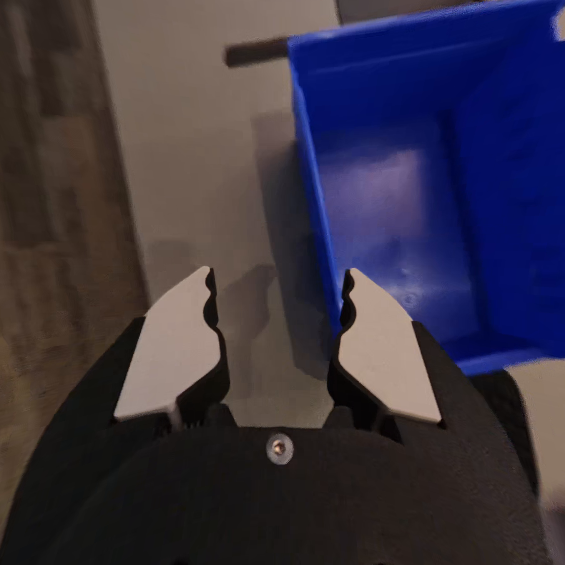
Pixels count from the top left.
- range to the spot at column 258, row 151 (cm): 26.9
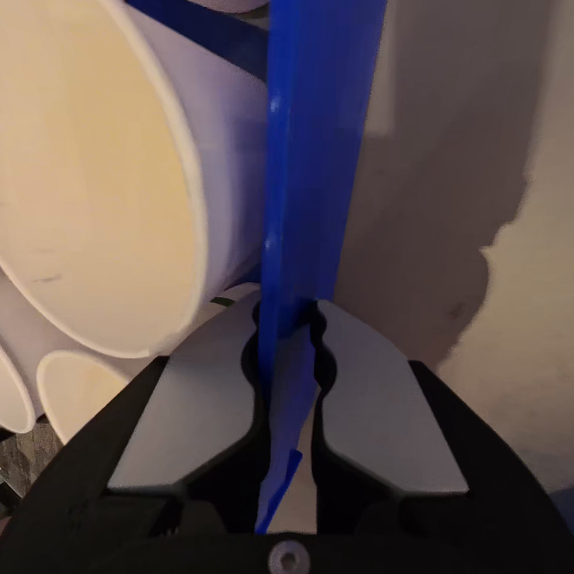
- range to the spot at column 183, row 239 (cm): 10.6
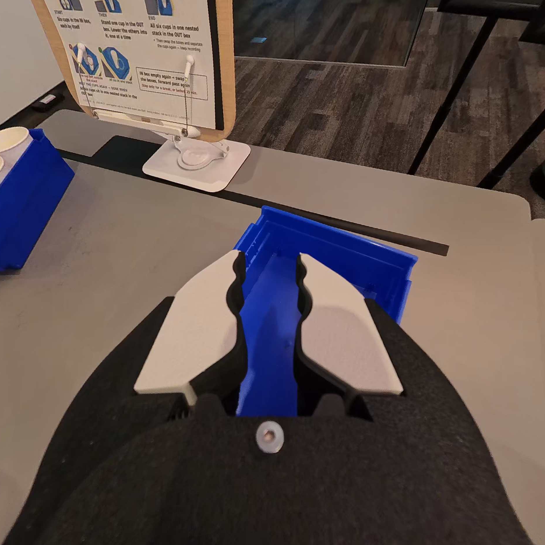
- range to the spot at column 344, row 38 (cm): 243.9
